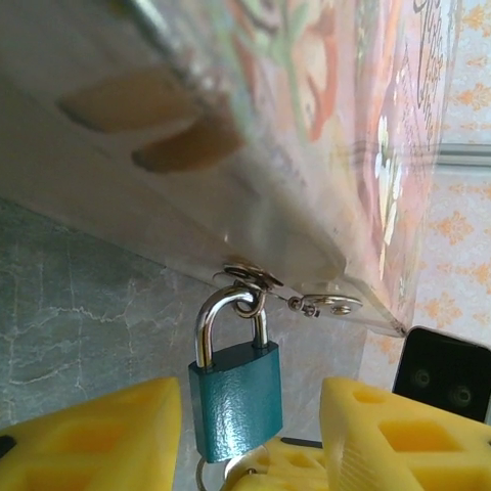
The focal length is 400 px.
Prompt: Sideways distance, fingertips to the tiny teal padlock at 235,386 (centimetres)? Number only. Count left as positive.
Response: +0.4

